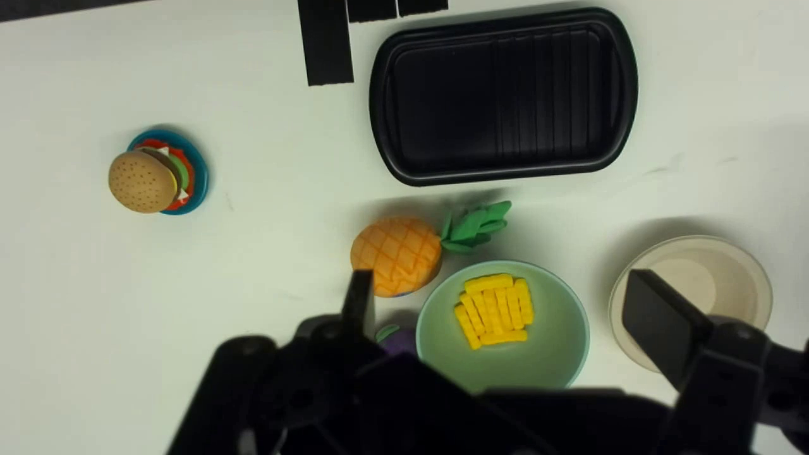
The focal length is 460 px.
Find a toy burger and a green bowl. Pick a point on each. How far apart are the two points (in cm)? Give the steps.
Toy burger: at (158, 172), depth ~ 47.2 cm
Green bowl: at (538, 364), depth ~ 51.0 cm
Gap in the image plane ~ 44.7 cm
Depth gap = 51.0 - 47.2 = 3.8 cm
Total distance = sqrt(gap in the image plane**2 + depth gap**2) = sqrt(44.7**2 + 3.8**2) = 44.9 cm
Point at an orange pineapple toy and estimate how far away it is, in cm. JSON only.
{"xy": [397, 245], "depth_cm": 45.9}
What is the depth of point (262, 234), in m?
0.542
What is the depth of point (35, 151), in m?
0.545
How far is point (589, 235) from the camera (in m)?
0.507
